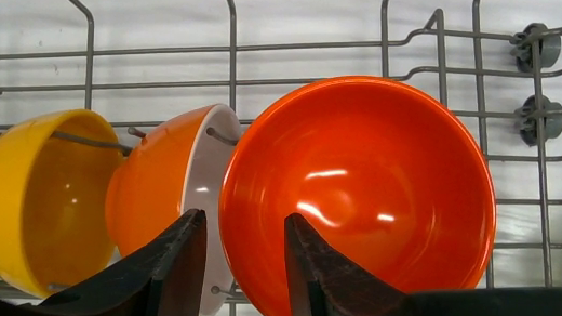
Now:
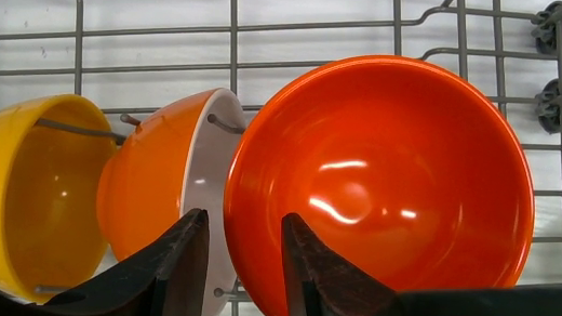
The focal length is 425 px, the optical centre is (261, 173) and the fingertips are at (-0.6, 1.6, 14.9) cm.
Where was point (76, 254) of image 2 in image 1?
[85, 256]
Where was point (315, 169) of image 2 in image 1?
[303, 177]
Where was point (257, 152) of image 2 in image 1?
[250, 160]
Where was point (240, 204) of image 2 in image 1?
[235, 209]
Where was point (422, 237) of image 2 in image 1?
[399, 239]
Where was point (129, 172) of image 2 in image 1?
[134, 180]
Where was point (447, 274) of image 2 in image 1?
[423, 272]
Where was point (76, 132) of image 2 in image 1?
[87, 144]
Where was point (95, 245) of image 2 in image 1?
[103, 247]
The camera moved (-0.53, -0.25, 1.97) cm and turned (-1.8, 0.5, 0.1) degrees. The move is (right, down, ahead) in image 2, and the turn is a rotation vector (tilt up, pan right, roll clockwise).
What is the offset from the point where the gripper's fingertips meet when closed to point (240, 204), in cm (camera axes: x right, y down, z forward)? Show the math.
In image 1: (235, 209)
Lens distortion: small
Without the rotation = (235, 209) rotated by (1.8, -0.5, -0.1) degrees = (231, 196)
Disparity in x = 231 − 240 = -9 px, too small to triangulate
Depth ≈ 15.0 cm
Right of the camera = (x − centre x) × depth / focal length = (240 − 261) × 15.0 / 425 = -0.7 cm
Down from the camera = (y − centre y) × depth / focal length = (204 − 173) × 15.0 / 425 = 1.1 cm
From the fingertips = (right, down, depth) − fingertips = (-0.7, 1.1, 15.0) − (-0.6, 1.6, 14.9) = (-0.1, -0.5, 0.1) cm
If I closed now, would that point be between the fingertips? yes
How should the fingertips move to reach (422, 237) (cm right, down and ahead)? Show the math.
In image 1: (399, 239)
Lens distortion: small
Without the rotation = (399, 239) rotated by (1.8, -0.5, -0.1) degrees = (394, 225)
Disparity in x = 394 − 422 = -28 px
Pixels from centre = 394 − 261 = 133 px
Depth = (focal length × move right − pixels from centre × move ahead) / disparity = (425 × (-0.53) − 133 × 1.97) / (-28) = (-225.25 − 262.01) / (-28) = -487.26 / (-28) = 17.4 cm
Right of the camera = (x − centre x) × depth / focal length = (422 − 261) × 17.4 / 425 = 6.6 cm
Down from the camera = (y − centre y) × depth / focal length = (237 − 173) × 17.4 / 425 = 2.6 cm
From the fingertips = (right, down, depth) − fingertips = (6.6, 2.6, 17.4) − (-0.6, 1.6, 14.9) = (7.2, 1.0, 2.5) cm
If I closed now, would that point be between the fingertips? no
